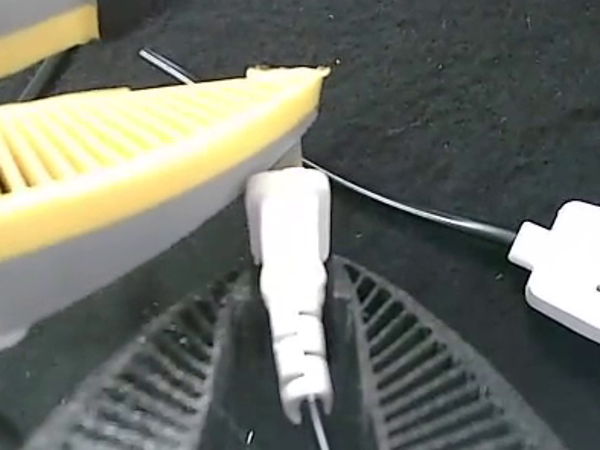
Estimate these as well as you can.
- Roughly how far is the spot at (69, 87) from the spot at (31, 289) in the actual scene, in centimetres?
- around 16.0 centimetres
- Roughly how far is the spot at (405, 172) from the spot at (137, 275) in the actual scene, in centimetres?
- around 8.4 centimetres
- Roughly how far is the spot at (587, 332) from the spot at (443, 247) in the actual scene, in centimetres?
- around 4.3 centimetres
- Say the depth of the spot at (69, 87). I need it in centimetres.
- around 23.6 centimetres
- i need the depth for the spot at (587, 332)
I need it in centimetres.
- around 16.6 centimetres
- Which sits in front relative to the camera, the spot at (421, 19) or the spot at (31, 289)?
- the spot at (31, 289)
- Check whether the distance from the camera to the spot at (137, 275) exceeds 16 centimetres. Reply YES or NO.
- YES
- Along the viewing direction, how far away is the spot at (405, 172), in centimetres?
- around 19.9 centimetres
